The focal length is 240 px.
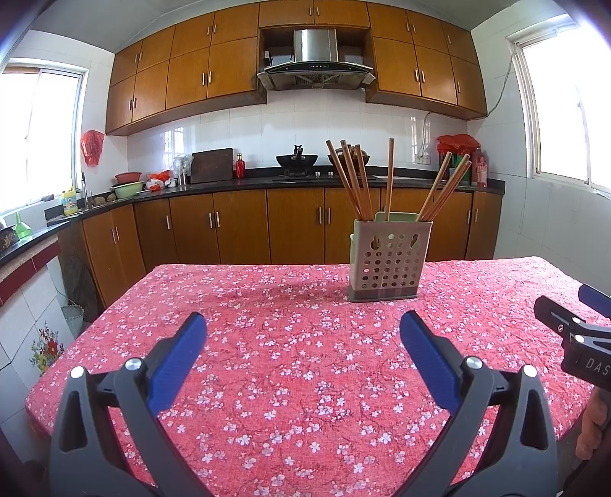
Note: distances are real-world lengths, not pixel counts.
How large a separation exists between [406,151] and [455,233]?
87.8 centimetres

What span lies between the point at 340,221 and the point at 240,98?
127.1cm

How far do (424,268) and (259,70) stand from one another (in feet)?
5.839

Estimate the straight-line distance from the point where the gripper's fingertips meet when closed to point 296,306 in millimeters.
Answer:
255

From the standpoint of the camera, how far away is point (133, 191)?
5.789 ft

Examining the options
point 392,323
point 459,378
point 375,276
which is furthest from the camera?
point 375,276

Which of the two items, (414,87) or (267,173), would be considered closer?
(414,87)

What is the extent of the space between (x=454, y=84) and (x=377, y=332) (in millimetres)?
2170

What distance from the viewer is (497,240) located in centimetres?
152.7

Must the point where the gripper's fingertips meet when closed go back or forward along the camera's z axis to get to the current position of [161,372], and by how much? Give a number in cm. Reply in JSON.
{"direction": "back", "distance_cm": 6.7}

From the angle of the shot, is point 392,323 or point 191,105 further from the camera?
point 191,105

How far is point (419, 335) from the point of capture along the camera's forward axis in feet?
0.287

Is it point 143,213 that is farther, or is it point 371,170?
point 371,170

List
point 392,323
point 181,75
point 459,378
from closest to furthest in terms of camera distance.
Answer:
point 459,378
point 392,323
point 181,75

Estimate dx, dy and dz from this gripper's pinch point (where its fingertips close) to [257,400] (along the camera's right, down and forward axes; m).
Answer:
(-0.049, 0.121, 0.072)

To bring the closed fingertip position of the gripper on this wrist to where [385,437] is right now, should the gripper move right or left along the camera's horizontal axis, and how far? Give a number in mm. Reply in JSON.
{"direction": "right", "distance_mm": 75}

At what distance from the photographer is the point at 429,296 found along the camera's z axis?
0.386 meters

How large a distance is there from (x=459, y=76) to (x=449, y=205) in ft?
4.042

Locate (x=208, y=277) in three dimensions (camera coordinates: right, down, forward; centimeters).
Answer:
(-20.7, 6.1, 47.5)

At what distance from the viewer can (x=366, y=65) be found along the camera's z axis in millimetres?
1525

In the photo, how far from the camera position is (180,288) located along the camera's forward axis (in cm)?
42.6

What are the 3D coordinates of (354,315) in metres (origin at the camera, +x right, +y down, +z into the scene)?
(0.077, 0.102, 0.348)

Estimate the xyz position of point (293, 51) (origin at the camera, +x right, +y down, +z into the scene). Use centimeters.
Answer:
(-9.7, -168.7, 147.7)

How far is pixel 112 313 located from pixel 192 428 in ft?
0.970

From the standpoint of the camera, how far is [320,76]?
1435mm

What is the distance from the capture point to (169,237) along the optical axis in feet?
5.234

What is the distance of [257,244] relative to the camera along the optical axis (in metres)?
1.600
